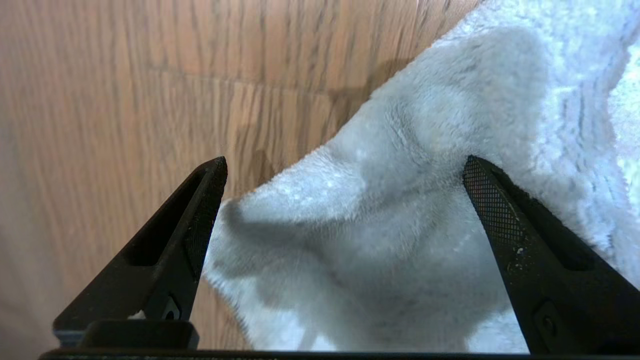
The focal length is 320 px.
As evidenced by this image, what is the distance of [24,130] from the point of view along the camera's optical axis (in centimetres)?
21.6

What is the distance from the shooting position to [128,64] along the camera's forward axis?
0.560ft

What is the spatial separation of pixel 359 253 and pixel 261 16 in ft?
0.36

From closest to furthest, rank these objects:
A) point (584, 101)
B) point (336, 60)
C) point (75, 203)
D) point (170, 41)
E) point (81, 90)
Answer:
point (584, 101) < point (336, 60) < point (170, 41) < point (81, 90) < point (75, 203)

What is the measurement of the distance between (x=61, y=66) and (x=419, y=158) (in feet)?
0.68

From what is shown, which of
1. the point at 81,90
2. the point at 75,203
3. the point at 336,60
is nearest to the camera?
the point at 336,60

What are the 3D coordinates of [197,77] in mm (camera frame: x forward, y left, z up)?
(160, 60, 49)

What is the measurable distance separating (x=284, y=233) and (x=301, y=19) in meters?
0.09

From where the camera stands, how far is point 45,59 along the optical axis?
188mm

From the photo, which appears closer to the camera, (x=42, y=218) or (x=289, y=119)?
(x=289, y=119)

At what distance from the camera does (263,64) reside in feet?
0.48

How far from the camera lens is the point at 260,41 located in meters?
0.14

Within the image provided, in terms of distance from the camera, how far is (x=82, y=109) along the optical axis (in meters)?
0.19

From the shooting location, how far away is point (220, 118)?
6.48 inches

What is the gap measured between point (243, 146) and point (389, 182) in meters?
0.08

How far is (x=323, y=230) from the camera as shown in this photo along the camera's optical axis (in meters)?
0.14

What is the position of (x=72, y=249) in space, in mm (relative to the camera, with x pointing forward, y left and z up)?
(251, 194, -58)

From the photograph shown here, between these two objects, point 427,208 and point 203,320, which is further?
point 203,320

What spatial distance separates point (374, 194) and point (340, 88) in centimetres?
5.0

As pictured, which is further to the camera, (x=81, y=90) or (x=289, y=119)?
(x=81, y=90)

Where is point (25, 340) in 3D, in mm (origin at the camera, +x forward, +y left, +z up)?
(346, 320, -181)

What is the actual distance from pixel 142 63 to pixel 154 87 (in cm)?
1.3

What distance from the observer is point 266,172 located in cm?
16.7
